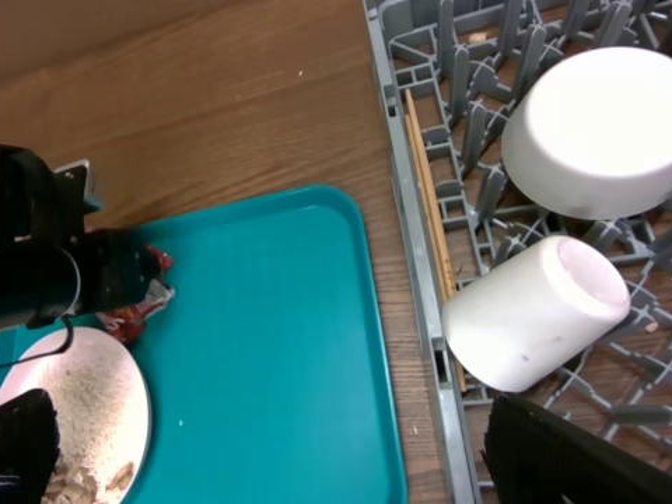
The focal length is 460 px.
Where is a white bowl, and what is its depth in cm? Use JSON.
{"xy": [604, 133], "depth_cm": 28.1}
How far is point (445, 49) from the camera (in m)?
0.398
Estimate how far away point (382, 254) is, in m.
0.398
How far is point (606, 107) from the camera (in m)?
0.284
